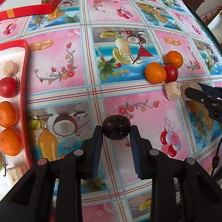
### The dark plum near (x=116, y=127) less wide than 4.3 centimetres? (yes/no)
Yes.

### Compute the depth of the dark plum near (x=116, y=127) in camera coordinates. Answer in centimetres. Roughly is fine. Reply in plain English.
The depth is 11 centimetres.

